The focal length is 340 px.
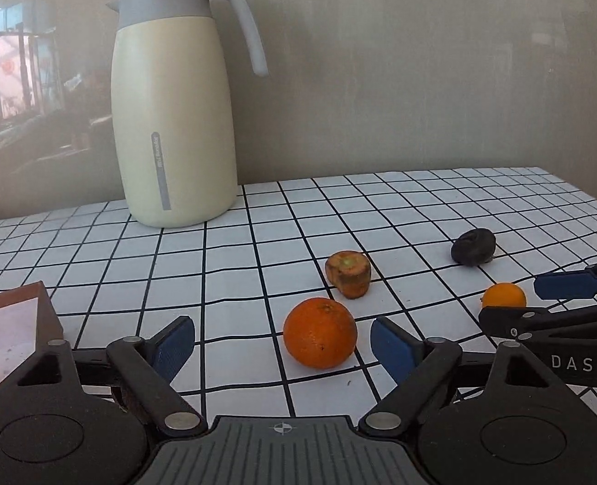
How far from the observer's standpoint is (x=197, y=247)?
12.21 inches

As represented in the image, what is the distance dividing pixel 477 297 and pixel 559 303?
82mm

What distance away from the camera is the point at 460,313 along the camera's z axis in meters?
0.226

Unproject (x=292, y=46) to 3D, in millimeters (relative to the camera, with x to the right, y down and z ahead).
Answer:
(-5, -258, 400)

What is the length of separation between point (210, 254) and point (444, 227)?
0.238m

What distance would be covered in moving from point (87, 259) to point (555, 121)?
2.705 feet

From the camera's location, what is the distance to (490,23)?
0.420m

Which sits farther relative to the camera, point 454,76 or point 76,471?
point 454,76

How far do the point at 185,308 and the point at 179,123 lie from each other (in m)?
0.171

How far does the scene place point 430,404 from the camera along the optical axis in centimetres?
7.0

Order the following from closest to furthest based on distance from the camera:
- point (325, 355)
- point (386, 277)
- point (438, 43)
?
point (325, 355)
point (386, 277)
point (438, 43)

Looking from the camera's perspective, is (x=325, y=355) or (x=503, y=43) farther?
(x=503, y=43)

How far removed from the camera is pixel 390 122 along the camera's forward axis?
1.562 ft

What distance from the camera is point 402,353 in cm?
11.0

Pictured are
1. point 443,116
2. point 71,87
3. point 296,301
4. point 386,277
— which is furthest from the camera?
point 443,116

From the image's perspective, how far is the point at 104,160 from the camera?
0.414 meters

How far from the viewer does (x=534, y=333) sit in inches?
5.12

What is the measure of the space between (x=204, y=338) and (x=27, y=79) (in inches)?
17.63

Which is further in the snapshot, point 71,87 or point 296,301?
point 71,87

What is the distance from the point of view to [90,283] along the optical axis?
259mm

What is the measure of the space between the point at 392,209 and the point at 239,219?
16.9 centimetres

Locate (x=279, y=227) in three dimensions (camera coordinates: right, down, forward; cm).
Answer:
(-1.9, -1.5, 34.3)

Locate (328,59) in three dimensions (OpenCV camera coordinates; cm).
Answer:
(4.2, -24.6, 41.7)
